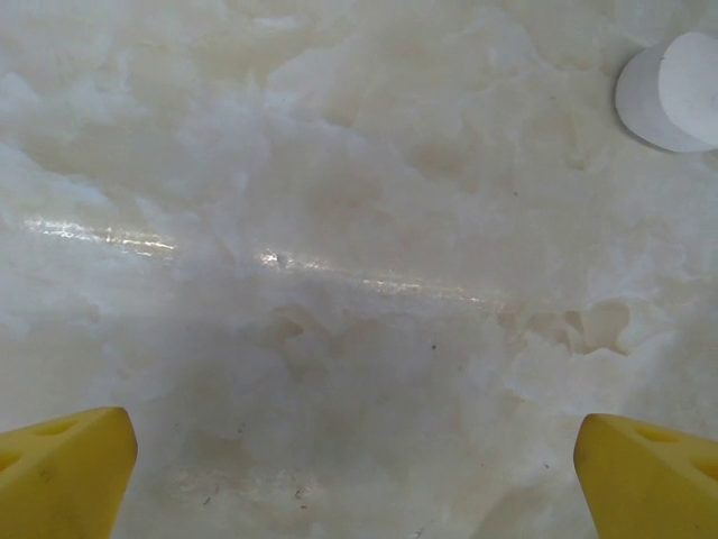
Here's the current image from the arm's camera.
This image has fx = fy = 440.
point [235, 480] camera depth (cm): 16.5
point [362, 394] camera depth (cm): 17.7
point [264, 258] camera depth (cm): 16.0
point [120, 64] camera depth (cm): 14.1
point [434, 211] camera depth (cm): 17.8
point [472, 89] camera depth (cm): 17.8
